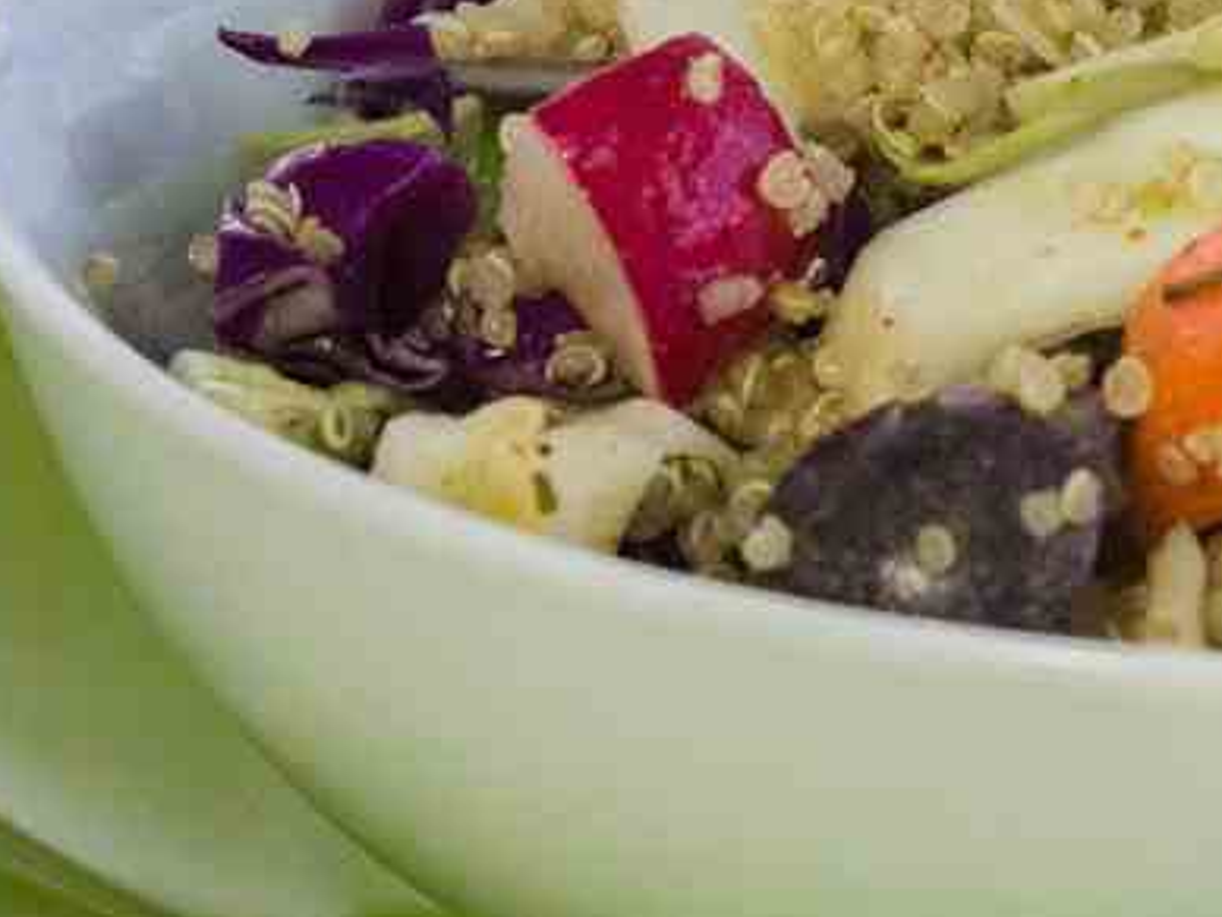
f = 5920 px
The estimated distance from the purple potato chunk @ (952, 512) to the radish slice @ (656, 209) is 3.5 centimetres.
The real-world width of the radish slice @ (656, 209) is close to 1.7 centimetres.
